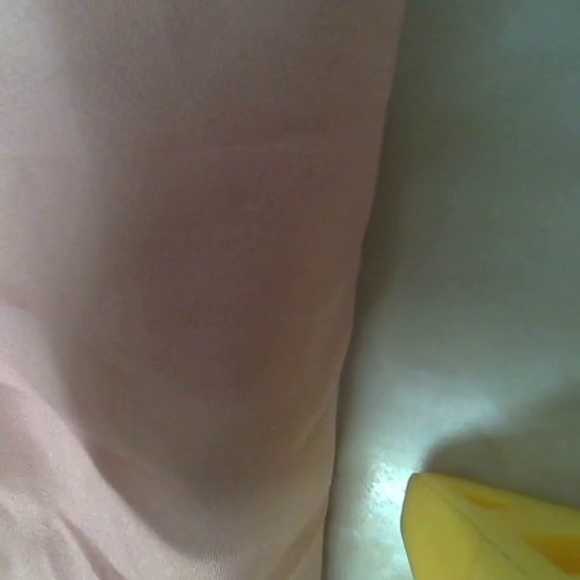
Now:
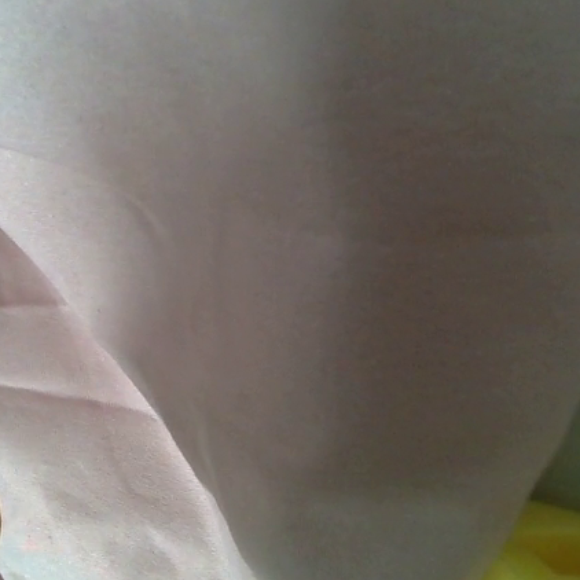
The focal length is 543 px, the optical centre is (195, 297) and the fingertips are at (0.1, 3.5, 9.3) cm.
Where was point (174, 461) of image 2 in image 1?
[15, 419]
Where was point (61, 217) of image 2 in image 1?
out of view
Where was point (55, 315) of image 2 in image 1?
out of view
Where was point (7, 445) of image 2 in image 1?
out of view
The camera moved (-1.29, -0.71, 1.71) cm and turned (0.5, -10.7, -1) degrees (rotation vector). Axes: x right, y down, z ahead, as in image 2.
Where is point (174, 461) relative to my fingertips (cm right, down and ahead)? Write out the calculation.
In image 1: (15, 419)
Lens distortion: small
With the camera's turn undone = (15, 419) rotated by (-0.5, 10.7, 1) degrees = (120, 417)
Disparity in x = 120 - 174 = -54 px
Pixels from centre = 120 - 195 = -75 px
Depth = (focal length * move right - pixels from centre * move ahead) / disparity = (543 * (-1.29) - (-75) * 1.71) / (-54) = (-700.47 - (-128.25)) / (-54) = -572.22 / (-54) = 10.6 cm
Right of the camera = (x - centre x) * depth / focal length = (174 - 195) * 10.6 / 543 = -0.4 cm
Down from the camera = (y - centre y) * depth / focal length = (461 - 297) * 10.6 / 543 = 3.2 cm
Offset = (right, down, depth) - fingertips = (-0.4, 3.2, 10.6) - (0.1, 3.5, 9.3) = (-0.5, -0.3, 1.3) cm
Is that point where the fingertips would close? maybe
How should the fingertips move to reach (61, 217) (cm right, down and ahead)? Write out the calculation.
In image 1: out of view, so can't triangulate
Depth by eye: about 10.9 cm
Right of the camera = (x - centre x) * depth / focal length = (61 - 195) * 10.9 / 543 = -2.7 cm
Down from the camera = (y - centre y) * depth / focal length = (217 - 297) * 10.9 / 543 = -1.6 cm
Offset = (right, down, depth) - fingertips = (-2.7, -1.6, 10.9) - (0.1, 3.5, 9.3) = (-2.8, -5.1, 1.6) cm
Is that point where the fingertips would close? no
